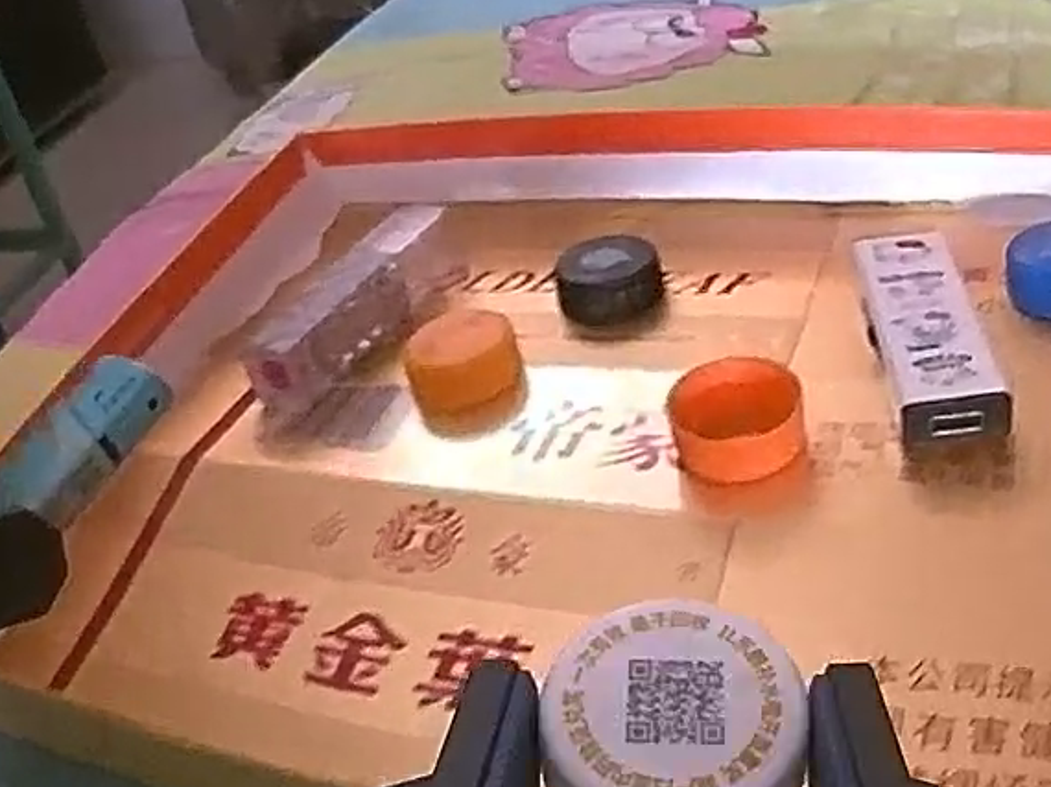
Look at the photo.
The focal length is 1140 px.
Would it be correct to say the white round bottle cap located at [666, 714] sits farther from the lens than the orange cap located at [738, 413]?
no

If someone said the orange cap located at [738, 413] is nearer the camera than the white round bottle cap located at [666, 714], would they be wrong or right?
wrong

